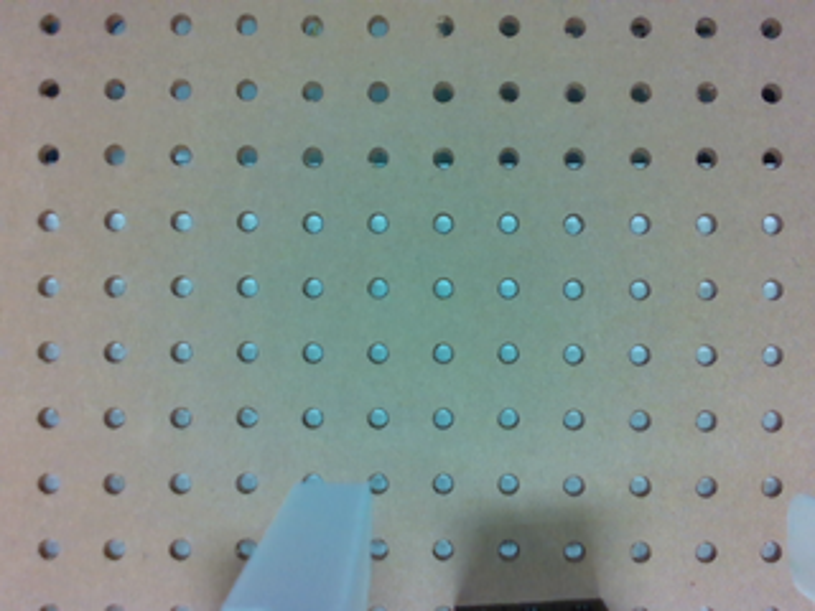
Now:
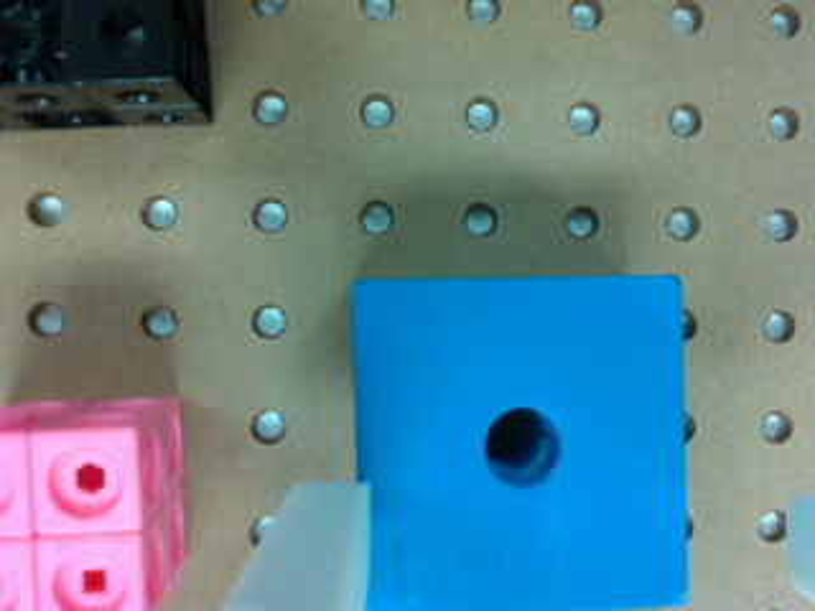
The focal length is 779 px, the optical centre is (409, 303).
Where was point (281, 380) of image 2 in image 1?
out of view
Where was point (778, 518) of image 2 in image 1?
out of view
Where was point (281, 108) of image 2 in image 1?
out of view
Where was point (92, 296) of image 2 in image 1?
out of view
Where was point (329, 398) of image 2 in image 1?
out of view
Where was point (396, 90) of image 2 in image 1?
out of view
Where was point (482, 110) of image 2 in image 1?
out of view
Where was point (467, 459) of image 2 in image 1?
out of view
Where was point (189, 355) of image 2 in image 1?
out of view
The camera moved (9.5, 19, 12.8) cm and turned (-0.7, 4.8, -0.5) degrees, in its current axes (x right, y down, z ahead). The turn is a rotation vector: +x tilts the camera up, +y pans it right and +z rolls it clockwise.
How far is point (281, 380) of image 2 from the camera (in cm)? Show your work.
Same point in image 1: out of view, so can't triangulate
Estimated depth: about 18.7 cm
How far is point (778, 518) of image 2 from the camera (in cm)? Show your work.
Same point in image 1: out of view, so can't triangulate
Estimated depth: about 19.9 cm
